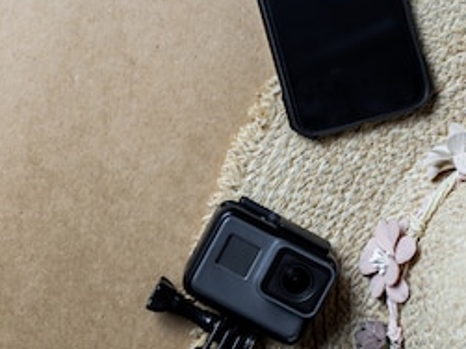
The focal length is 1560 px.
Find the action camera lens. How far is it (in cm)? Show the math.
Position in the image: (297, 283)
Endpoints: (270, 268), (322, 297)
Size in pixels = √((322 - 270)² + (297 - 268)²) = 60 px
True size ≈ 3.0 cm
Depth = focal length · true size / size in pixels = 1560 · 3.0 / 60 = 78.0 cm
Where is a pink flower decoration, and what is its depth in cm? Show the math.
Position in the image: (388, 260)
Endpoints: (387, 297), (390, 219)
Size in pixels = √((390 - 387)² + (297 - 219)²) = 78 px
True size ≈ 3.9 cm
Depth = focal length · true size / size in pixels = 1560 · 3.9 / 78 = 78.0 cm
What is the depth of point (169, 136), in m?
0.836
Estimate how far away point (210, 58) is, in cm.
83.5
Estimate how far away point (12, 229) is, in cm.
84.5
